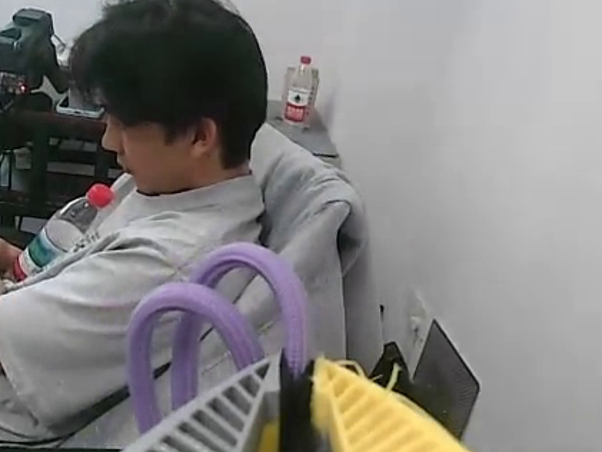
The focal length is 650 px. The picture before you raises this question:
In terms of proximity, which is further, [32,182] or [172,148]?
[32,182]

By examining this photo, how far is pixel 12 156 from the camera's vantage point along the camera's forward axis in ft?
4.529

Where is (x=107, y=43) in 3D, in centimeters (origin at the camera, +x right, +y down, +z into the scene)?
(-22.1, -20.9, 74.4)

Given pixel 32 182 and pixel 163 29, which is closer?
pixel 163 29

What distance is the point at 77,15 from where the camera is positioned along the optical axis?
2132mm

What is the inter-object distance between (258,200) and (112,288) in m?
0.216

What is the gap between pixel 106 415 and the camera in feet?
2.465

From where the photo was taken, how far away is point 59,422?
736 millimetres

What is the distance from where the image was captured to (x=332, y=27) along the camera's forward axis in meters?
2.112

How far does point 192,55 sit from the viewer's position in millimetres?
749

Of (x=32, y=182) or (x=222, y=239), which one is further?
(x=32, y=182)

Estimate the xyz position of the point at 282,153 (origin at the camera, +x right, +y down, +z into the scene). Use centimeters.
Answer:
(-2.7, -10.4, 93.3)

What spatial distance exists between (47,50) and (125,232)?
695 millimetres

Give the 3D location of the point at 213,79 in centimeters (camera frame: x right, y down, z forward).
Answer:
(-10.4, -17.4, 76.7)

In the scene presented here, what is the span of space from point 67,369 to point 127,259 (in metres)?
0.129

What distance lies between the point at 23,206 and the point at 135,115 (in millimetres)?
709

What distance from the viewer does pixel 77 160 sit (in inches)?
55.55

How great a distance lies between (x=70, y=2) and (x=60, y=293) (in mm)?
1654

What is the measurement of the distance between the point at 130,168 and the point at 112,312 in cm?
20.2

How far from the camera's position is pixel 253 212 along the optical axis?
82.6 centimetres

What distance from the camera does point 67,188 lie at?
1.408 m
